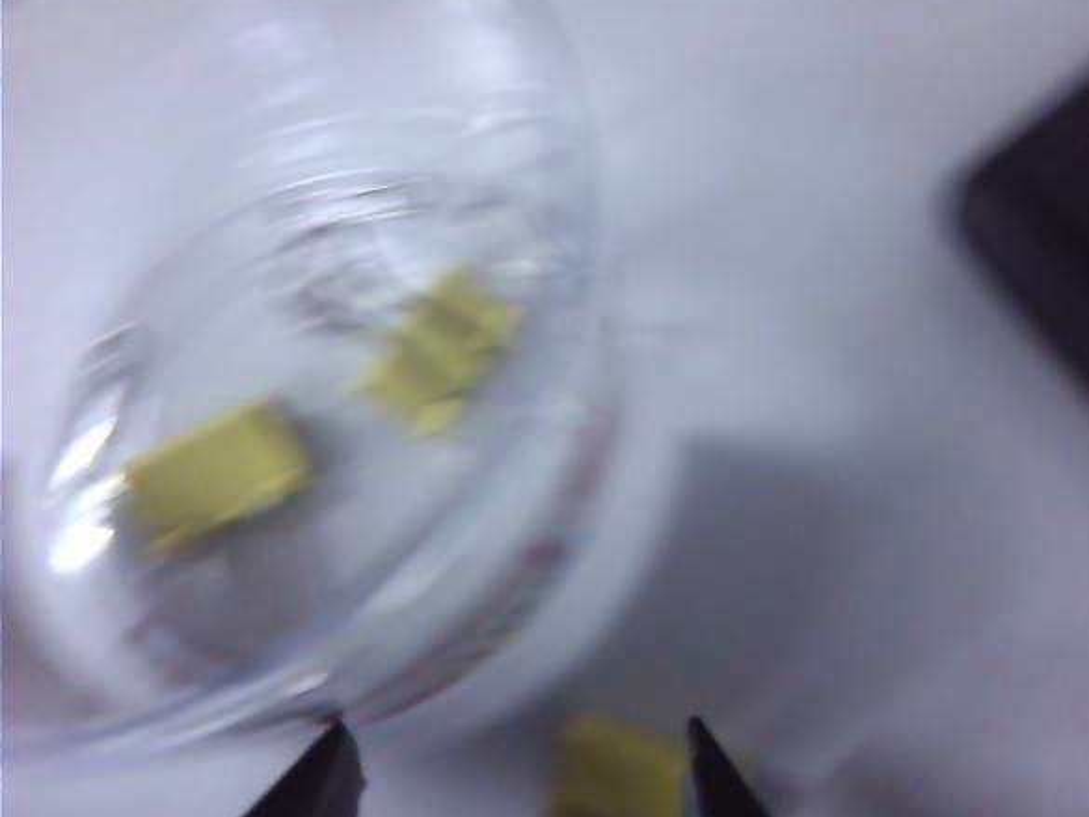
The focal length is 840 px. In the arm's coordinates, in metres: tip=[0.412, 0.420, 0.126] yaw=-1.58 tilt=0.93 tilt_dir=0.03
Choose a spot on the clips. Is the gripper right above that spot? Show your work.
Clips: at (432, 350)
Going straight down, the gripper lands at: (559, 735)
Error right in the image ≈ -0.024 m
Error up in the image ≈ 0.060 m
Image right, in the arm's axes = (cos(yaw), sin(yaw)) = (cos(-1.58), sin(-1.58)) = (-0.009, -1.000)
Image up, in the arm's axes = (-sin(yaw), cos(yaw)) = (1.000, -0.009)
Move = error right × image right + error up × image up = -0.024 × (-0.009, -1.000) + 0.060 × (1.000, -0.009) = (0.060, 0.023) m
Goal = tip + move = (0.412, 0.420) + (0.060, 0.023) = (0.472, 0.443) m
Distance to move = √(0.060² + 0.023²) = 0.064 m
Lined up (within 0.02 m)? 0.064 ≥ 0.02, so no
